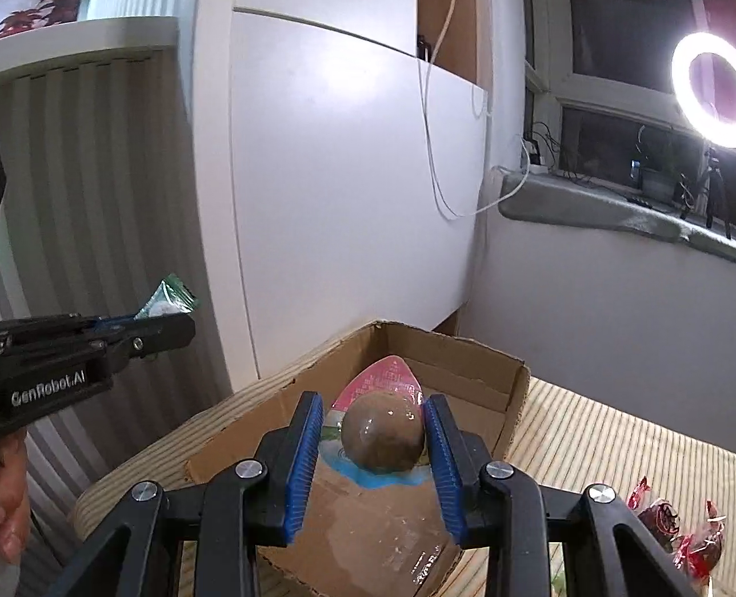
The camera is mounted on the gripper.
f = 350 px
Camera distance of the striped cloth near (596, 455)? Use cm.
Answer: 25.8 cm
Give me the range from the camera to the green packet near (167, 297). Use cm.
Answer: 17.6 cm
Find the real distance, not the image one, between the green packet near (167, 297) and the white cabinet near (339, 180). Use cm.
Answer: 27.4 cm
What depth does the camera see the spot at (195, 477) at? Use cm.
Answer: 18.8 cm
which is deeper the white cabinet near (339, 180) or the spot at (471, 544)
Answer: the white cabinet near (339, 180)
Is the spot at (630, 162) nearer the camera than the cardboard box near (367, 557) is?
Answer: no
